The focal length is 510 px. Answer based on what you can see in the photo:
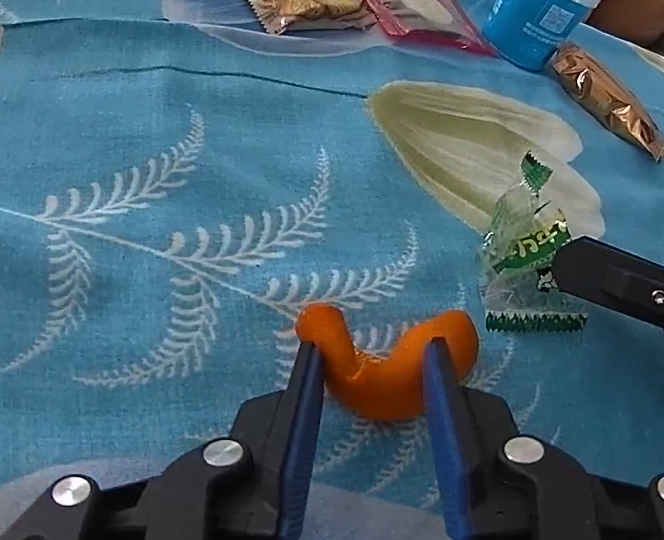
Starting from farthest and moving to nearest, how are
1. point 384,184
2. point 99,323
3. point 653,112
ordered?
point 653,112 → point 384,184 → point 99,323

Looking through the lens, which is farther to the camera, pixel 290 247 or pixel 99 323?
pixel 290 247

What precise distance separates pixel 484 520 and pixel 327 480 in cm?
6.3

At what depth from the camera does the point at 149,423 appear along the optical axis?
0.118 m

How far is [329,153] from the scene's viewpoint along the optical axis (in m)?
0.187

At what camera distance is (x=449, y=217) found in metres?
0.191

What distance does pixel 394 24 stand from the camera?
254 millimetres

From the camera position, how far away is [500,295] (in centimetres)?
17.7

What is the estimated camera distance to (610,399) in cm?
16.7

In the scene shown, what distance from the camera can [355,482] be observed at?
5.00 inches

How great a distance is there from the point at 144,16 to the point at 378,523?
21.6 cm

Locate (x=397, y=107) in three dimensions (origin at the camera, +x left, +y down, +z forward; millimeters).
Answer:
(-28, -72, 216)

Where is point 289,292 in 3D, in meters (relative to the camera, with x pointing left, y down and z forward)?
(0.012, 0.007, 0.151)

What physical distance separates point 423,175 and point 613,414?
120mm

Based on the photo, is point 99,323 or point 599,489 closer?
point 599,489

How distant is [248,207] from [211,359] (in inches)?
2.11

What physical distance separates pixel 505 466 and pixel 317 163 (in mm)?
133

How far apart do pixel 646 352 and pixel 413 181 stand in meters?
0.125

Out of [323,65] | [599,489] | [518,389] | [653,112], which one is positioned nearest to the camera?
[599,489]

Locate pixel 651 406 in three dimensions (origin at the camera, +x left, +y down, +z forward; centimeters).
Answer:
(-12.6, 5.8, 17.1)

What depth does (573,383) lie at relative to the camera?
166mm

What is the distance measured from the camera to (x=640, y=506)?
0.223 ft

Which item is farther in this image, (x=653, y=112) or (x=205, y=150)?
(x=653, y=112)
